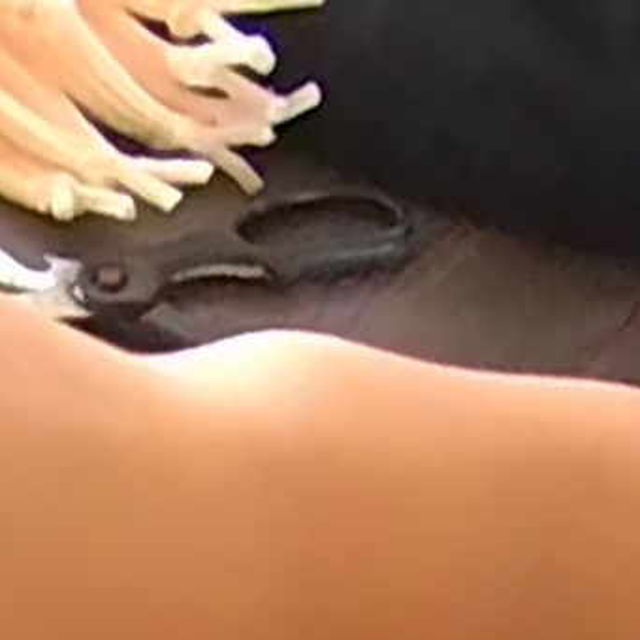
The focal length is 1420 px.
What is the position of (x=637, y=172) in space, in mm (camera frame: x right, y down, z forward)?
(117, -54, 545)

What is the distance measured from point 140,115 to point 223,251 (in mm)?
67

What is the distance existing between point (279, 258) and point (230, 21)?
0.283 ft

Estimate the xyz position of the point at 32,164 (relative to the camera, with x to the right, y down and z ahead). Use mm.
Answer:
(-96, -52, 474)

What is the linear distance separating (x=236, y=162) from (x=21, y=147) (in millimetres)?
74

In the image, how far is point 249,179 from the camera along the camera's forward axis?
0.499 meters

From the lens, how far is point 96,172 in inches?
18.52

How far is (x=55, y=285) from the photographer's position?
1.462ft

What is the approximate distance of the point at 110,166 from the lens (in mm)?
471

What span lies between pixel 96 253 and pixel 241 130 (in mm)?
76

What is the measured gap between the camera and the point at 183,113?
0.499 m

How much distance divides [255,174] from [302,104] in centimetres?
3.0

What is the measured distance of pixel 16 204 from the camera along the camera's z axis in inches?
18.44

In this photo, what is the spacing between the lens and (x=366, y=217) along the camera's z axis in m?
0.490

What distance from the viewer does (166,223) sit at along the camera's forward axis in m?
0.462

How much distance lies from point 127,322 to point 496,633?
24.4cm

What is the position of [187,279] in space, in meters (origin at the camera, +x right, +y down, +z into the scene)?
(-0.042, -0.013, 0.451)

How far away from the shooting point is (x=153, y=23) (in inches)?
19.72
